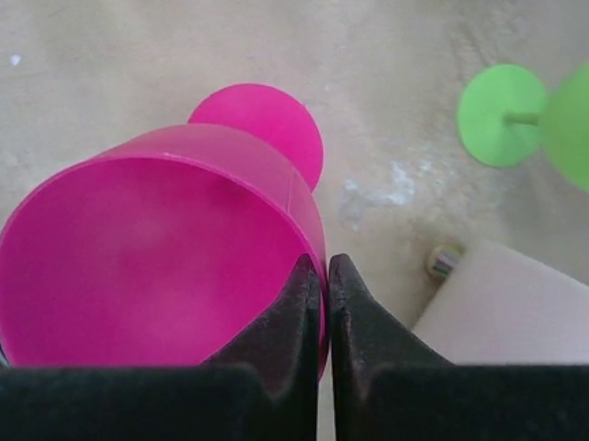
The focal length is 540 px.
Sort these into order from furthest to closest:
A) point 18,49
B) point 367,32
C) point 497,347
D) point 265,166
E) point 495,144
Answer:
point 495,144
point 367,32
point 18,49
point 497,347
point 265,166

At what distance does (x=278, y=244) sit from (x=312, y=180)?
12.0cm

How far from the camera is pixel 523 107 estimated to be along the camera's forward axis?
38.0 cm

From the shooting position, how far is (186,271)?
0.181 meters

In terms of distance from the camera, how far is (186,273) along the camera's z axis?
181 millimetres

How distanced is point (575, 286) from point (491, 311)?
1.79 inches

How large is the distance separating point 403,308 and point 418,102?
154mm

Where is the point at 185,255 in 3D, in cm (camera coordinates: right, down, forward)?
(-3.6, 1.1, 18.1)

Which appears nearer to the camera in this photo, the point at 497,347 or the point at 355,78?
the point at 497,347

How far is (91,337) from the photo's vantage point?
0.160m

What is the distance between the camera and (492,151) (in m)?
0.384

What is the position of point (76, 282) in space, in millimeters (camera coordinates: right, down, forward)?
(-63, 18, 159)

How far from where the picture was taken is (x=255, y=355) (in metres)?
0.080

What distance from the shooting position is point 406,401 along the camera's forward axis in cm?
3.4

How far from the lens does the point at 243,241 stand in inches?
7.13

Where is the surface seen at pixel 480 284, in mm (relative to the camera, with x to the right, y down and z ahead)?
(99, 34, 283)

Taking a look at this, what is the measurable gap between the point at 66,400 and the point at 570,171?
282mm

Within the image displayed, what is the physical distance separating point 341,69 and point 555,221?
20.9cm

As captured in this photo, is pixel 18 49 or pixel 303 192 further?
pixel 18 49

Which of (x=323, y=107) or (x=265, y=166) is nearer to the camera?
(x=265, y=166)

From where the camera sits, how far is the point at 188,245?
0.180 m

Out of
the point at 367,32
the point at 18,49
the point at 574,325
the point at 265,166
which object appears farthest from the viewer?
the point at 367,32

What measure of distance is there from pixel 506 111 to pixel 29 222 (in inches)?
13.20
